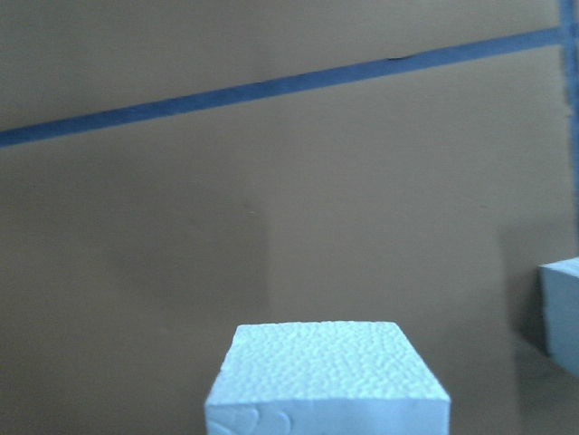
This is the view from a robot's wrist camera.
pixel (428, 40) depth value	245 mm.
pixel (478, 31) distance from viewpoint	244 mm.
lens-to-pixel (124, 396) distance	266 mm.
